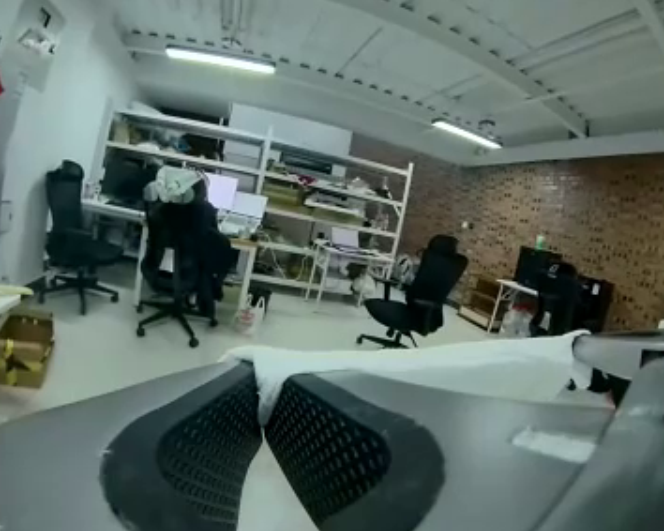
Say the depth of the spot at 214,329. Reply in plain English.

Seen from the camera, the spot at 214,329 lies at a depth of 2.123 metres.

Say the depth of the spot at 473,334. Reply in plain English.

Seen from the camera, the spot at 473,334 lies at a depth of 3.663 metres.

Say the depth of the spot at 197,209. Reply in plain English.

Seen from the camera, the spot at 197,209 lies at a depth of 1.571 metres.

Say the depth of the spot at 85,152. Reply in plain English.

Seen from the camera, the spot at 85,152 lies at a depth of 2.025 metres.

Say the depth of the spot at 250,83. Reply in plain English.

Seen from the camera, the spot at 250,83 lies at a depth of 3.112 metres.

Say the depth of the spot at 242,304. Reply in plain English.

Seen from the camera, the spot at 242,304 lies at a depth of 2.242 metres.

